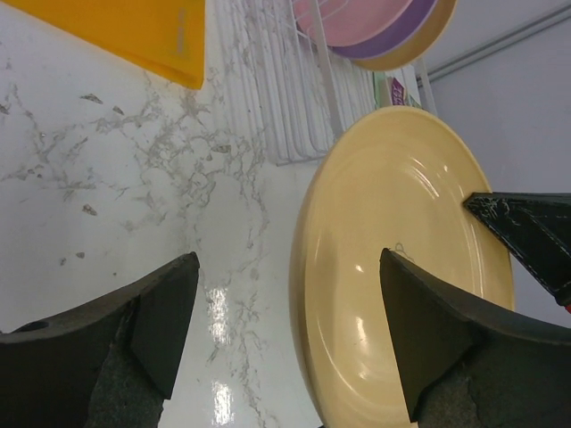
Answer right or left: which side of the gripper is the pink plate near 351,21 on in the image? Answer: right
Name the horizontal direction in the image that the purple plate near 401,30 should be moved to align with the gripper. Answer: left
